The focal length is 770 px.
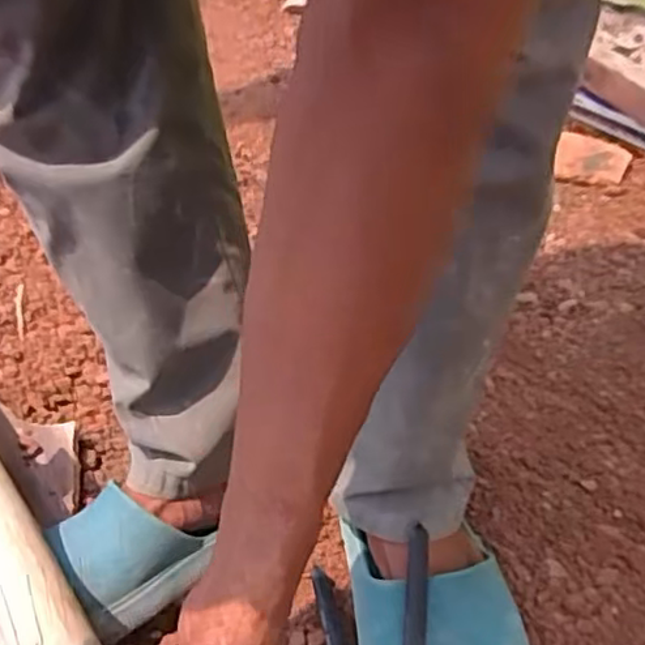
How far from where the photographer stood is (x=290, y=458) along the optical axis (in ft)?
1.076

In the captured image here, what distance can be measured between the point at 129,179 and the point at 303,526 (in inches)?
10.90

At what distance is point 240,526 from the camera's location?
34.0cm

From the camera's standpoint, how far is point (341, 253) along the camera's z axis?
31.0cm

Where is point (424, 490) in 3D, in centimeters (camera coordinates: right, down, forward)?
(7.7, 12.9, 56.7)

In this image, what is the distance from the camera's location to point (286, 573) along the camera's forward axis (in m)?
0.333

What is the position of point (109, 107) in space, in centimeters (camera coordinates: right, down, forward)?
(-13.0, -12.1, 50.9)

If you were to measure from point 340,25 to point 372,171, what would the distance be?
0.050 m

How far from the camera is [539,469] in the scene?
0.735 metres

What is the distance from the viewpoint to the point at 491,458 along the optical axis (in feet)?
2.445

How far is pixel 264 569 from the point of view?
1.092 ft

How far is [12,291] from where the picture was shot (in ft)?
3.236

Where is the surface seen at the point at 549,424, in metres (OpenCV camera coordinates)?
(0.229, 0.111, 0.788)

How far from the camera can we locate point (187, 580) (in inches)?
23.91
